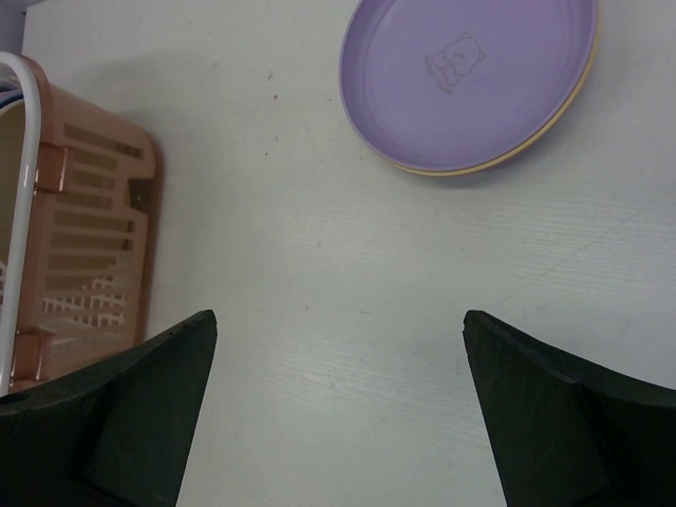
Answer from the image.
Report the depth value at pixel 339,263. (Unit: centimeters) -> 40.1 centimeters
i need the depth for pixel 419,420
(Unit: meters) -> 0.356 meters
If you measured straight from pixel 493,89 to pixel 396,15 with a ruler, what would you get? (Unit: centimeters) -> 11.4 centimeters
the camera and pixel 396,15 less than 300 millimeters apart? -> nope
